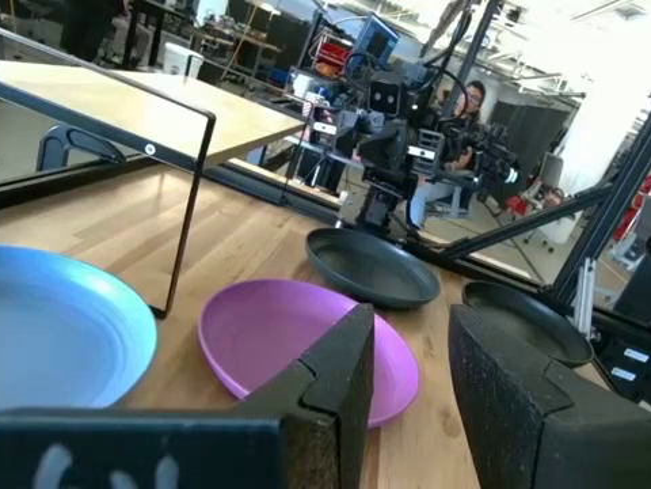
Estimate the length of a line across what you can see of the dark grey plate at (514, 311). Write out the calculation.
Physical size ~ 20.5 cm
Opposite edges: (466, 284), (591, 355)
Size in pixels = sqrt((591 - 466)**2 + (355 - 284)**2) = 144 px
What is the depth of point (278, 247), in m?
0.60
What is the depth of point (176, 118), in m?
0.40
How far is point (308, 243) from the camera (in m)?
0.59
